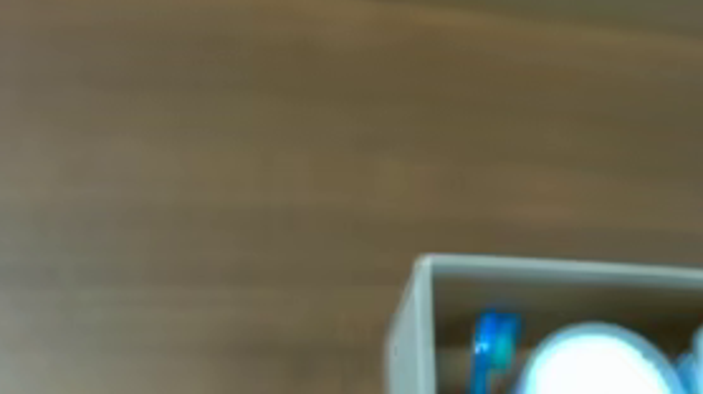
Which is more close to camera, the spot at pixel x=274, y=114 or the spot at pixel x=557, y=276?
spot at pixel x=557, y=276
Tell me how far into the scene the spot at pixel x=266, y=87 sits, measured from the camera. (in millimeters)
555
Give me the depth of the spot at pixel x=456, y=271. (in millimeters)
382
